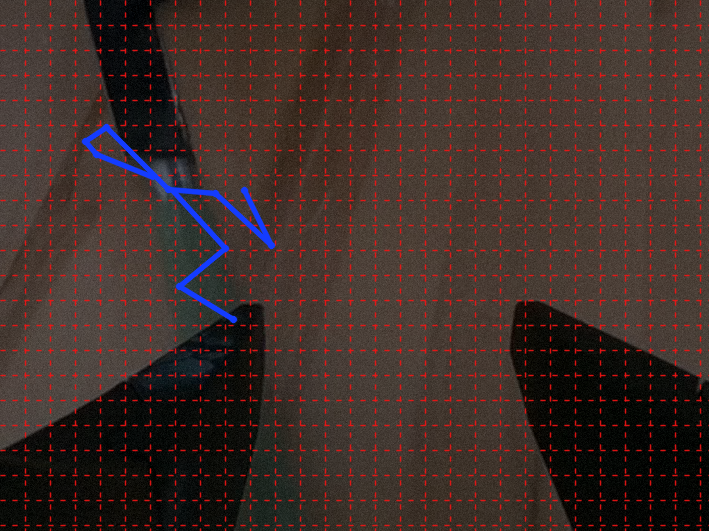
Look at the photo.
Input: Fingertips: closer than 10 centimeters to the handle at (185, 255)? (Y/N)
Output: Y
